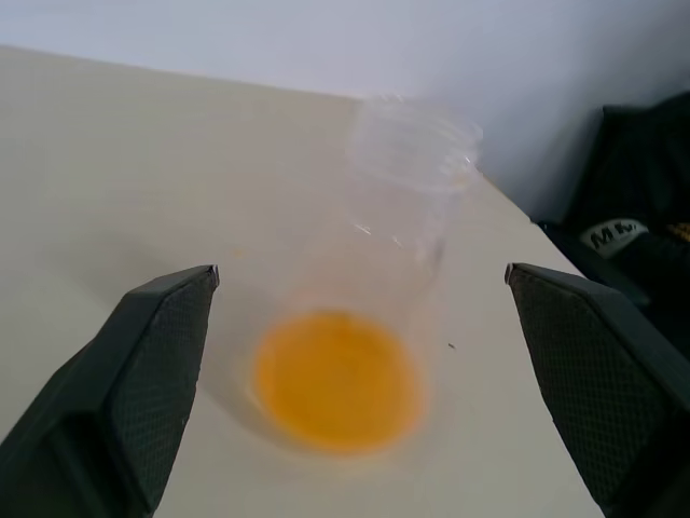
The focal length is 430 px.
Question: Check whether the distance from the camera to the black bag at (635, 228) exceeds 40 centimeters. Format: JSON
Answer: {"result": true}

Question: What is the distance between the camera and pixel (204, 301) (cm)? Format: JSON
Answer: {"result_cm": 9.4}

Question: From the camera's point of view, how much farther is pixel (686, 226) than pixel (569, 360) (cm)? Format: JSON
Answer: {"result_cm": 75.9}

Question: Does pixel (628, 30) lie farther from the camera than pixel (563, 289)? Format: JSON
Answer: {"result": true}

